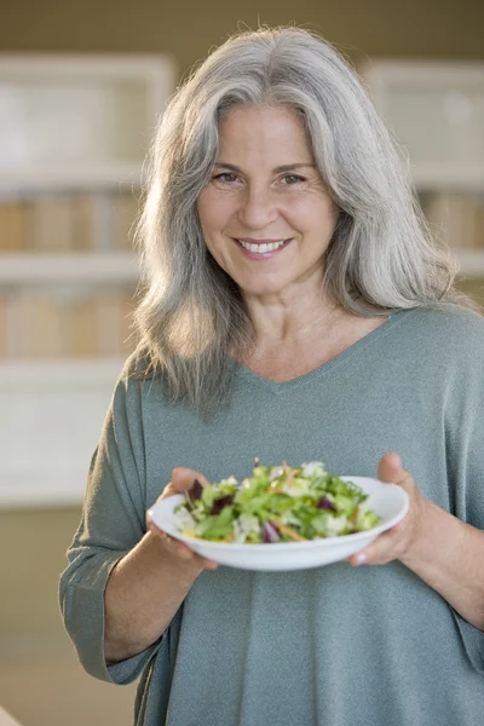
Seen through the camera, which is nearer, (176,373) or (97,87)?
(176,373)

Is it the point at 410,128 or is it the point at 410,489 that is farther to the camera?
the point at 410,128

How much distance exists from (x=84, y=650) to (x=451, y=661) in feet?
1.81

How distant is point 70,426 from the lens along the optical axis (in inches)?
211

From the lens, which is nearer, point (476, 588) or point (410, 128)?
point (476, 588)

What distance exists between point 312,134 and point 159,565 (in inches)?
25.3

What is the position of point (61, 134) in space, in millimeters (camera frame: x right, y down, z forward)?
(-787, -992, 5105)

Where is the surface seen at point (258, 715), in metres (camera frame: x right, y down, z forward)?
(0.02, 0.50, 1.68)

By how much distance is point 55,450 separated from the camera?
5.34m

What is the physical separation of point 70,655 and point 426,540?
396 centimetres

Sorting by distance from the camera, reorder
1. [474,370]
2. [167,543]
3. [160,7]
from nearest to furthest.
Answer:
[167,543] → [474,370] → [160,7]

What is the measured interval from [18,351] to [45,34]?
1360mm

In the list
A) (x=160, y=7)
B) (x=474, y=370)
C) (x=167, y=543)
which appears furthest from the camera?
(x=160, y=7)

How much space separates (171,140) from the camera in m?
1.82

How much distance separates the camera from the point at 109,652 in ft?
5.82

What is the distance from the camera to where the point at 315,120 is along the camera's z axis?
1.66m

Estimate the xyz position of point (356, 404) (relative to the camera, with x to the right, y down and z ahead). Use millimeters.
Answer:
(168, 61, 1724)

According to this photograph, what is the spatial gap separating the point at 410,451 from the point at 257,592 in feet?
0.98

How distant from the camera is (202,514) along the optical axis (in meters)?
1.43

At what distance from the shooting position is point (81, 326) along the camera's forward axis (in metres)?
5.14

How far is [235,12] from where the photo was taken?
507 centimetres

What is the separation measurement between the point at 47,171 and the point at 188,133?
3.34m

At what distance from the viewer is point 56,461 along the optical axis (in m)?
5.34
